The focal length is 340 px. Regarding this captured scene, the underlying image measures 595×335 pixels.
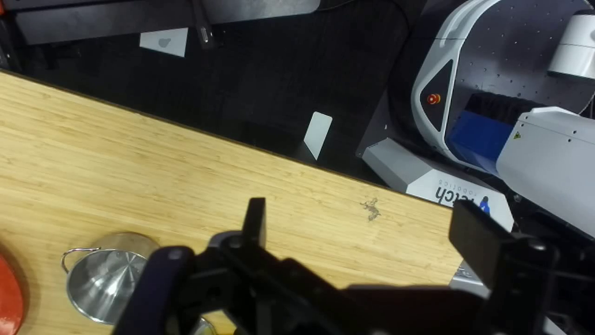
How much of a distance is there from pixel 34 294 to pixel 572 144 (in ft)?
3.237

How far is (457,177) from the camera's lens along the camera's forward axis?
100.9 centimetres

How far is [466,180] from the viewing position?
1030 mm

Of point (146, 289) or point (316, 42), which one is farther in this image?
point (316, 42)

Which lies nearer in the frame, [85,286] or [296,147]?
[85,286]

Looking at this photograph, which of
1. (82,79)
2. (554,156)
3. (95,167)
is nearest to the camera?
(95,167)

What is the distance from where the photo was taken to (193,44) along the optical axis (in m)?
1.186

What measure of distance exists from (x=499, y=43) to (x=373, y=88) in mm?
513

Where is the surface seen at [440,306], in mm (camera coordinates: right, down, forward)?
(37, 36, 89)

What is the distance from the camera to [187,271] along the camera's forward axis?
10.2cm

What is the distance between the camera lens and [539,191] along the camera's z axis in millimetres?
740

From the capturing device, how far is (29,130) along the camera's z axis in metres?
0.411

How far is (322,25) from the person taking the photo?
4.072 feet

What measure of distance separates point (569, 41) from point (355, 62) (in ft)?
2.136

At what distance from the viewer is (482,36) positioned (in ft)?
2.921

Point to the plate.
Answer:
[9, 296]

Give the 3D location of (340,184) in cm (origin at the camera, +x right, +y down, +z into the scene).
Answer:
(6.3, 2.2, 50.3)

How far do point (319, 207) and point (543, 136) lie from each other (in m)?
0.576
